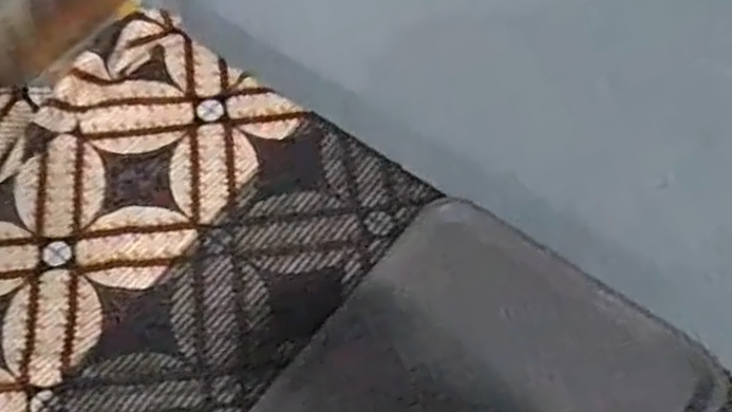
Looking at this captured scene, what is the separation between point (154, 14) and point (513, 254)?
1.450 ft

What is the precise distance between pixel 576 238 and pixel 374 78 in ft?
0.88

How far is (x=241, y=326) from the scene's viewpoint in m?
0.70

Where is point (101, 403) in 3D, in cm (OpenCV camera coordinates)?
(-22.4, 16.7, 65.0)

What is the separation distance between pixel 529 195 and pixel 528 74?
142 millimetres

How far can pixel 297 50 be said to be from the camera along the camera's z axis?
3.033 ft

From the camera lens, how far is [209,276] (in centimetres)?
71.9

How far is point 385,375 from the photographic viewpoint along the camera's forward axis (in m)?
0.66

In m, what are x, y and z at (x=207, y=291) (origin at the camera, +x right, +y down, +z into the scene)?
(-0.145, 0.077, 0.712)

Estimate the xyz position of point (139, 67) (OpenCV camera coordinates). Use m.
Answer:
(-0.242, -0.147, 0.837)

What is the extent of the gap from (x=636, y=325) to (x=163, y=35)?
544 millimetres

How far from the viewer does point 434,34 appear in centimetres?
79.9

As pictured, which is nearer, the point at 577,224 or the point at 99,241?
the point at 99,241

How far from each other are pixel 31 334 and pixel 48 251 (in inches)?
3.31

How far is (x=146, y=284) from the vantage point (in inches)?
27.86

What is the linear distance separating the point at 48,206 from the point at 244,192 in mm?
190

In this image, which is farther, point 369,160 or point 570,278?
point 369,160

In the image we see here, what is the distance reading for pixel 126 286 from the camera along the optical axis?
0.70 meters

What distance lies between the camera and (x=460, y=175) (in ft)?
2.91

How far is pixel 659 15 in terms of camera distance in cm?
61.9
